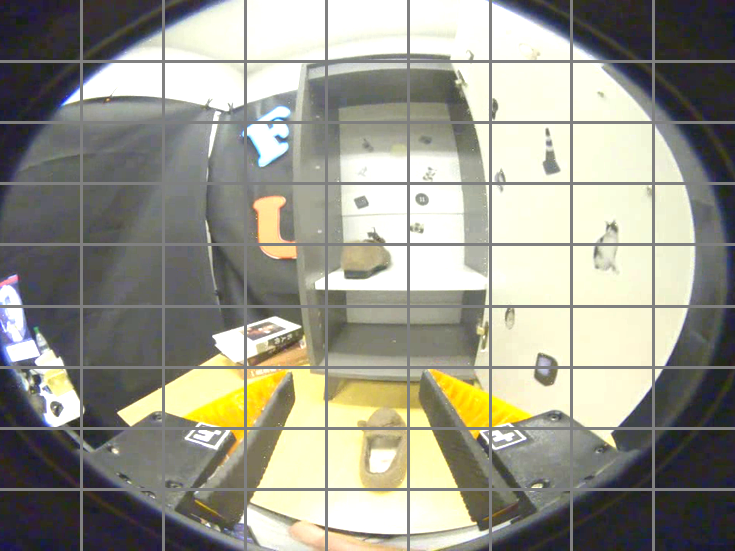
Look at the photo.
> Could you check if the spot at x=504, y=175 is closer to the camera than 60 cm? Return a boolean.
True
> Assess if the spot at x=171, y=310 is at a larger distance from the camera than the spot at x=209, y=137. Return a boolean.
False
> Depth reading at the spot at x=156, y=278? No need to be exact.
Close to 79 cm.
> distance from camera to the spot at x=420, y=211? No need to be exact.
It's roughly 67 cm from the lens.
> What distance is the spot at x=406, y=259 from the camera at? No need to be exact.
Maybe 70 cm.
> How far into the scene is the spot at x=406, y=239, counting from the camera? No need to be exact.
Close to 69 cm.
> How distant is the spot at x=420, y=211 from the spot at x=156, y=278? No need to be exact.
roughly 106 cm
